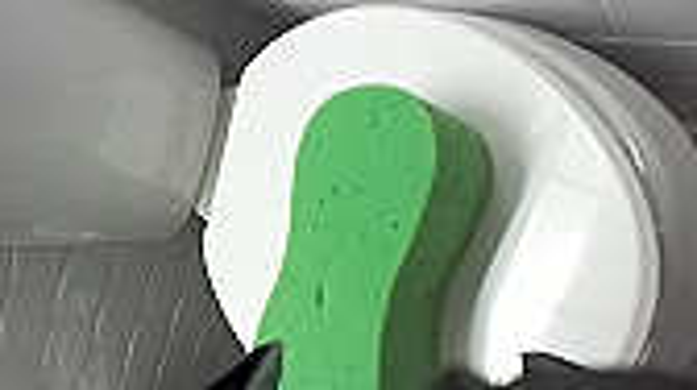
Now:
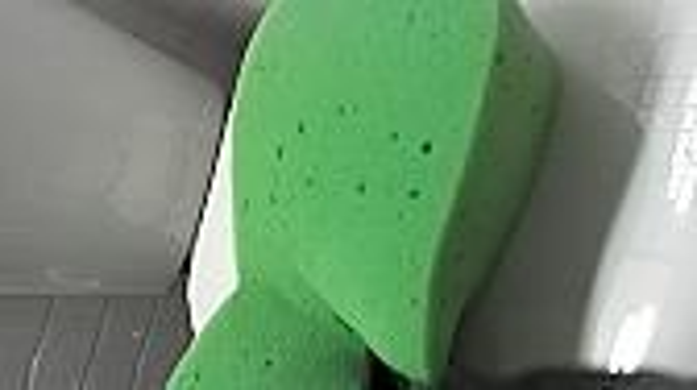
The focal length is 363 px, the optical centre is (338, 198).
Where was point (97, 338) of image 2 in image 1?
[111, 267]
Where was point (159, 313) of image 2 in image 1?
[163, 246]
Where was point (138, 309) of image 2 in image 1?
[145, 245]
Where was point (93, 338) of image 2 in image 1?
[107, 267]
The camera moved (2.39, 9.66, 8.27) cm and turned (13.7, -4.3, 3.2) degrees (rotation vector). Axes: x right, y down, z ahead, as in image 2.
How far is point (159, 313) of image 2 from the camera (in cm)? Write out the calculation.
In image 1: (163, 246)
Lens distortion: small
With the camera's turn undone = (163, 246) rotated by (-13.7, 4.3, -3.2) degrees = (191, 345)
Parallax in x = 191 − 159 = 32 px
Pixels from centre = 191 − 338 = -147 px
Depth = (focal length × move right − pixels from centre × move ahead) / parallax = (363 × 2.39 − (-147) × 8.27) / 32 = (867.57 − (-1215.69)) / 32 = 2083.26 / 32 = 65.1 cm
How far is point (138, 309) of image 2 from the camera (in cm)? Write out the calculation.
In image 1: (145, 245)
Lens distortion: small
With the camera's turn undone = (145, 245) rotated by (-13.7, 4.3, -3.2) degrees = (173, 345)
Parallax in y = 345 − 309 = 36 px
Pixels from centre = 345 − 198 = 147 px
Depth = (focal length × move down − pixels from centre × move ahead) / parallax = (363 × 9.66 − 147 × 8.27) / 36 = (3506.58 − 1215.69) / 36 = 2290.89 / 36 = 63.6 cm
